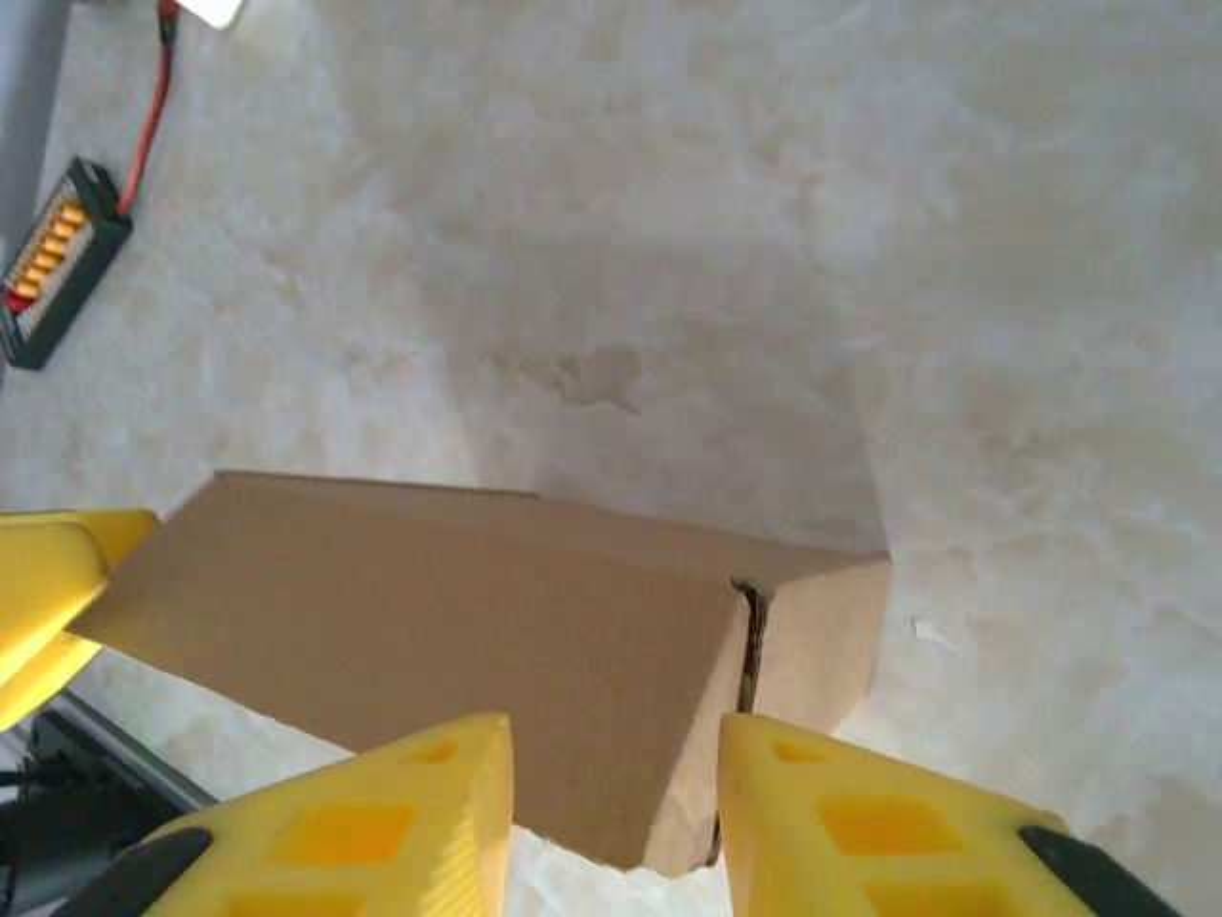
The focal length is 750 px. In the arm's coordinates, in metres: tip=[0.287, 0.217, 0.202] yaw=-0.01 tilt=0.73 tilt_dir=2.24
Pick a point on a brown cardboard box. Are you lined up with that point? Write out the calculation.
Brown cardboard box: at (363, 612)
Spot straight below the gripper: (757, 678)
Gap right in the image ≈ -0.076 m
Gap up in the image ≈ 0.011 m
Image right, in the arm's axes = (cos(yaw), sin(yaw)) = (cos(-0.01), sin(-0.01)) = (1.000, -0.010)
Image up, in the arm's axes = (-sin(yaw), cos(yaw)) = (0.010, 1.000)
Move = gap right × image right + gap up × image up = -0.076 × (1.000, -0.010) + 0.011 × (0.010, 1.000) = (-0.076, 0.012) m
Target = tip + move = (0.287, 0.217) + (-0.076, 0.012) = (0.211, 0.229) m
Distance to move = √((-0.076)² + 0.012²) = 0.077 m
Lined up (within 0.02 m)? 0.077 ≥ 0.02, so no
